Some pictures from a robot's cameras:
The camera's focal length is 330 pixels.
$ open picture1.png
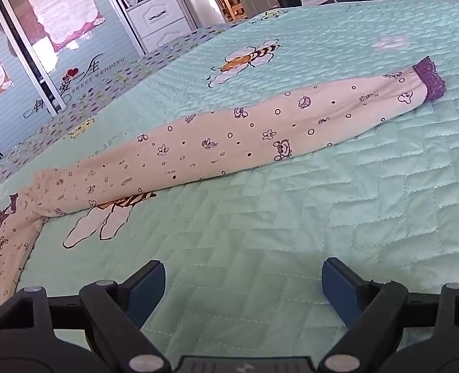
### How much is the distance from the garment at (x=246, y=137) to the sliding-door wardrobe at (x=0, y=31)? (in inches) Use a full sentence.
From the garment at (x=246, y=137) to the sliding-door wardrobe at (x=0, y=31) it is 98.6 inches.

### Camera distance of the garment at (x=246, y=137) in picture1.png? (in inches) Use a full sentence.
The range from the camera to the garment at (x=246, y=137) in picture1.png is 10.7 inches.

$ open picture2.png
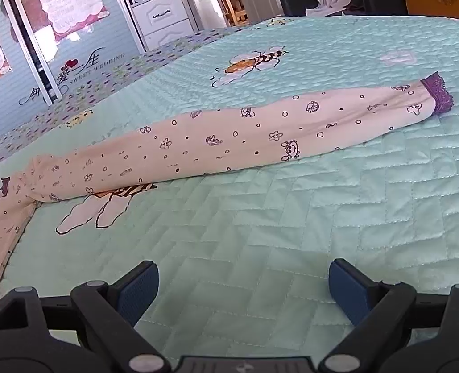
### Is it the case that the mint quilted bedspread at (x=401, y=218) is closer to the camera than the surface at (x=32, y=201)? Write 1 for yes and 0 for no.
1

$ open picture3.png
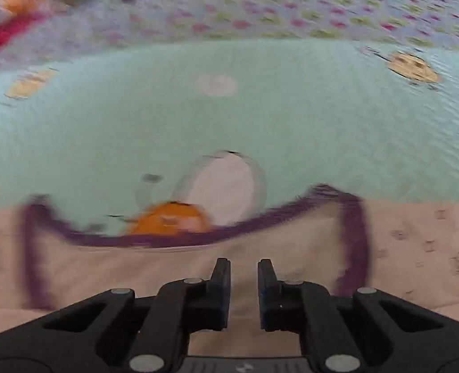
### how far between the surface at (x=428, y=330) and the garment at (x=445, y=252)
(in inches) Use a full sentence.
Measured point to point, the surface at (x=428, y=330) and the garment at (x=445, y=252) are 4.9 inches apart.

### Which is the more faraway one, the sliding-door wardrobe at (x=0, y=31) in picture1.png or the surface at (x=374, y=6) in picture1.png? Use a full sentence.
When the sliding-door wardrobe at (x=0, y=31) in picture1.png and the surface at (x=374, y=6) in picture1.png are compared by camera distance, the farther is the sliding-door wardrobe at (x=0, y=31) in picture1.png.

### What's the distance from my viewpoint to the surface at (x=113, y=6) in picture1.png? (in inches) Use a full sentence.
The surface at (x=113, y=6) in picture1.png is at a depth of 80.0 inches.

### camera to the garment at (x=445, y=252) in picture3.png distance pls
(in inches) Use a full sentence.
Seen from the camera, the garment at (x=445, y=252) in picture3.png lies at a depth of 6.4 inches.

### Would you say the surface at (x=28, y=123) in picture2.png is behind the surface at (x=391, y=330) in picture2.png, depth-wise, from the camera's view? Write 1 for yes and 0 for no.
1

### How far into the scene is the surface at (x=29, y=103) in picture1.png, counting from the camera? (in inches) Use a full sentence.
The distance from the camera to the surface at (x=29, y=103) in picture1.png is 82.0 inches.

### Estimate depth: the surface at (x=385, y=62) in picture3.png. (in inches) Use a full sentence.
The estimated depth of the surface at (x=385, y=62) in picture3.png from the camera is 15.3 inches.

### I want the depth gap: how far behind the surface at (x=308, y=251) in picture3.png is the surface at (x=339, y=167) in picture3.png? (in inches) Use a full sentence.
Taking the surface at (x=308, y=251) in picture3.png as the reference, the surface at (x=339, y=167) in picture3.png is farther away by 2.5 inches.

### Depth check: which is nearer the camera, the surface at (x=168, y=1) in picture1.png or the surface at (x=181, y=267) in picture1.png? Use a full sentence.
Of the two, the surface at (x=168, y=1) in picture1.png and the surface at (x=181, y=267) in picture1.png, the one nearest the camera is the surface at (x=181, y=267) in picture1.png.

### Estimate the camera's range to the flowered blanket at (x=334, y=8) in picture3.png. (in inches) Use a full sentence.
As far as I can tell, the flowered blanket at (x=334, y=8) in picture3.png is 24.3 inches from the camera.

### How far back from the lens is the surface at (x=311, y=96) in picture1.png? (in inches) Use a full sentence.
The camera's distance to the surface at (x=311, y=96) in picture1.png comes out to 10.7 inches.

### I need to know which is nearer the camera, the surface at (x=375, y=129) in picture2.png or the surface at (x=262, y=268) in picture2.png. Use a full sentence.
Checking the surface at (x=375, y=129) in picture2.png against the surface at (x=262, y=268) in picture2.png, the one with less depth is the surface at (x=262, y=268) in picture2.png.

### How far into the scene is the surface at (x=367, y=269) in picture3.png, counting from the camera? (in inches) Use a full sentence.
The estimated depth of the surface at (x=367, y=269) in picture3.png from the camera is 6.6 inches.

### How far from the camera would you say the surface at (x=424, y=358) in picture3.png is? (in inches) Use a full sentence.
The surface at (x=424, y=358) in picture3.png is at a depth of 2.0 inches.

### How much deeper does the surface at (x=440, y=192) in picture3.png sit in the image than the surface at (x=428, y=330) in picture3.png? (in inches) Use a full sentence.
Subtracting the depth of the surface at (x=428, y=330) in picture3.png from that of the surface at (x=440, y=192) in picture3.png gives 5.9 inches.

